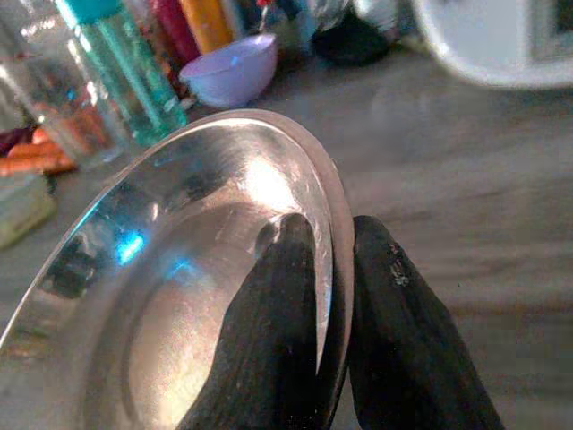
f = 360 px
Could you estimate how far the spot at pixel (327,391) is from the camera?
7cm

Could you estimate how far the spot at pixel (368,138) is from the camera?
29cm

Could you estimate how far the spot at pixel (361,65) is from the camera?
44cm

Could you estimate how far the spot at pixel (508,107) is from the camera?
26cm

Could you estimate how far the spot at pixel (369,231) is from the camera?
8cm

